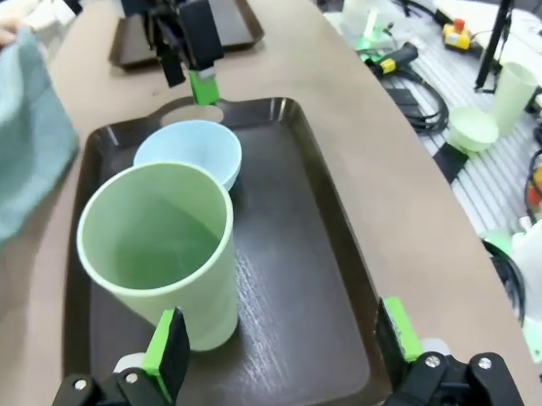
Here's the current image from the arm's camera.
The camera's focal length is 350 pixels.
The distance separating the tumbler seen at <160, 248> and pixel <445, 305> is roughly 27.2 centimeters.
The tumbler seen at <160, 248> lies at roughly 25.6 centimeters from the camera.
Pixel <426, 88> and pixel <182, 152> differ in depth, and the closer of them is pixel <182, 152>.
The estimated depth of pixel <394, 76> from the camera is 81.7 centimeters.
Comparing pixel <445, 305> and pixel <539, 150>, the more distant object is pixel <539, 150>.
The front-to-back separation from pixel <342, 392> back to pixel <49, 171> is 12.1 centimeters.
